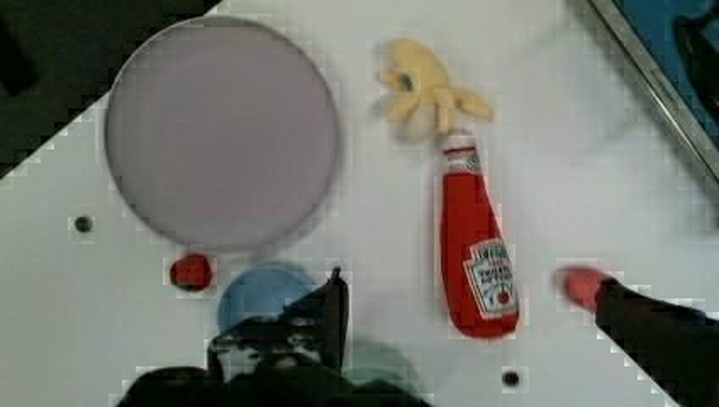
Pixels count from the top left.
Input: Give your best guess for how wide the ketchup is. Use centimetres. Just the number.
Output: 5.8
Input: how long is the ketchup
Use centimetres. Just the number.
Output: 20.9
